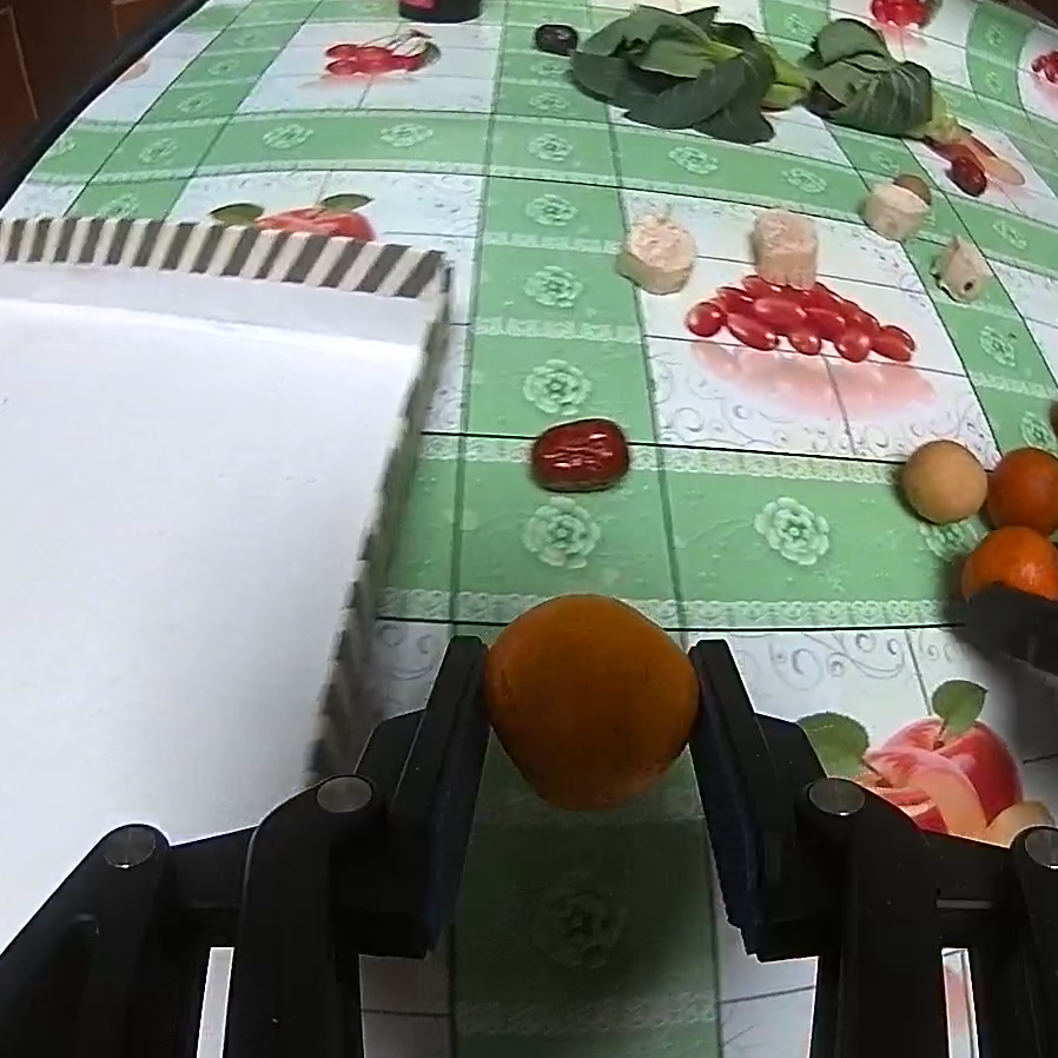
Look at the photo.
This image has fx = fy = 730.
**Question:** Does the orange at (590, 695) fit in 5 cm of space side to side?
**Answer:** yes

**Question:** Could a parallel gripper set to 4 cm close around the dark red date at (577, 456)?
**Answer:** yes

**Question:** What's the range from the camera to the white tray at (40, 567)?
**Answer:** 15.8 cm

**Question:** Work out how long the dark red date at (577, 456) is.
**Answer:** 2.7 cm

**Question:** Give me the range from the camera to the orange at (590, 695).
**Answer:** 9.8 cm

